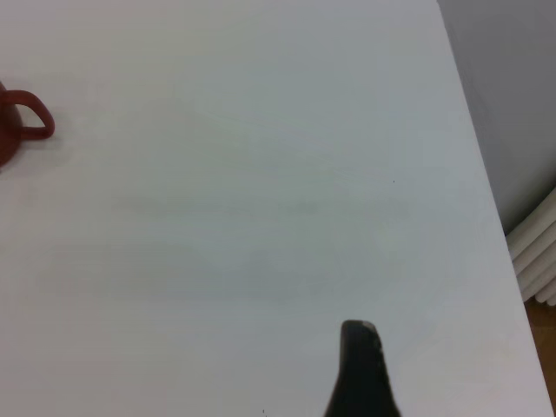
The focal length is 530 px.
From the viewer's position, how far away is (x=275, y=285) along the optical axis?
50.2 cm

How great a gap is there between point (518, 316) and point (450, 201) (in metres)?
0.135

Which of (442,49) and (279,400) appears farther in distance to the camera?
(442,49)

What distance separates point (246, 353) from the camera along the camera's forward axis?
0.466m

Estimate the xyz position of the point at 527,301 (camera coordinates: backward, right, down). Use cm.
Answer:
(-168.0, 80.1, 27.8)

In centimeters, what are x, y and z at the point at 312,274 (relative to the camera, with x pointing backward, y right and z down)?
(-51.1, 3.8, 6.0)

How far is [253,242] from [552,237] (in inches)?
41.27

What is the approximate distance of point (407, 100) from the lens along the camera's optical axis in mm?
642

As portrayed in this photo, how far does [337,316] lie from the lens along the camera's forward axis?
49.1 centimetres

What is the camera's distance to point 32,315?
18.32 inches

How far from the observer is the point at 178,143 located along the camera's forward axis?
57.7cm

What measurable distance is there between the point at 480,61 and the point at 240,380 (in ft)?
2.410

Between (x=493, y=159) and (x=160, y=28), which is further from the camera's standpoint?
(x=493, y=159)

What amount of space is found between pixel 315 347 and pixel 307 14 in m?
0.450

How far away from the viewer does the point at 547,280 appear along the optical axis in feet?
4.863

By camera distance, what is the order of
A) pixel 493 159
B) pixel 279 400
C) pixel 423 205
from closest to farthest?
pixel 279 400, pixel 423 205, pixel 493 159

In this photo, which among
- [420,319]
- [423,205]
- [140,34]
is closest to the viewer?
[420,319]

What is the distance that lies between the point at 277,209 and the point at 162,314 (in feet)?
0.513

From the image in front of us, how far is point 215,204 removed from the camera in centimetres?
54.1

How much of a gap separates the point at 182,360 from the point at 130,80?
33.5 cm

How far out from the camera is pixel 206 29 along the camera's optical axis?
67.2 cm

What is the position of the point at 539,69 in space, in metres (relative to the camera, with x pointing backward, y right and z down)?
(-0.949, 0.474, -0.255)

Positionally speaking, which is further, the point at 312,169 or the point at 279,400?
the point at 312,169
